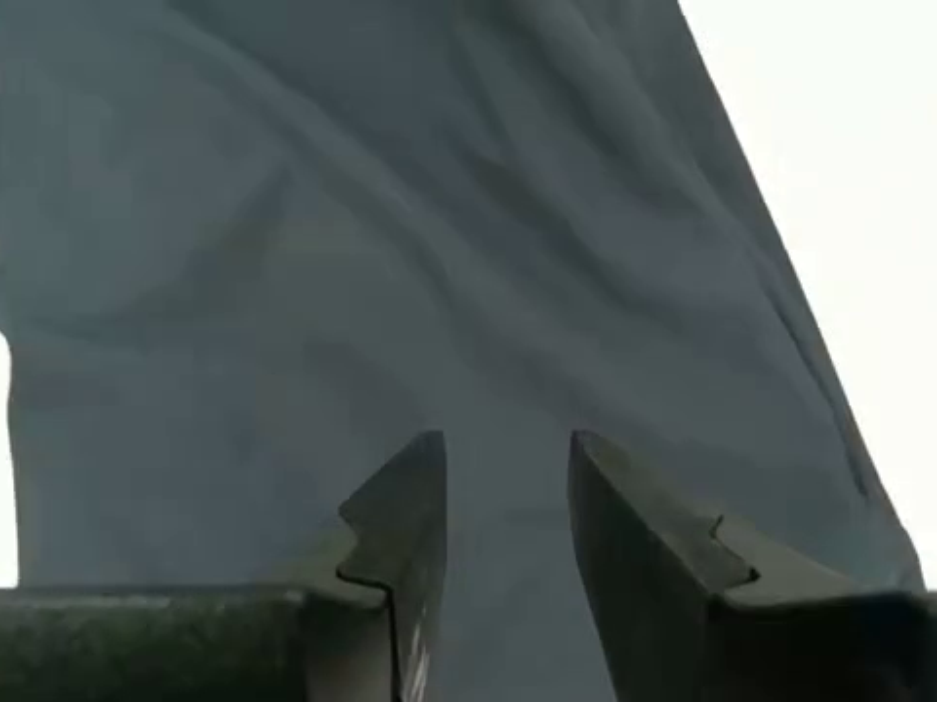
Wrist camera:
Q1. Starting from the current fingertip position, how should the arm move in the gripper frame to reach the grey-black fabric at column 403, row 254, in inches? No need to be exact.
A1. left: 1 inch / up: 0 inches / forward: 5 inches

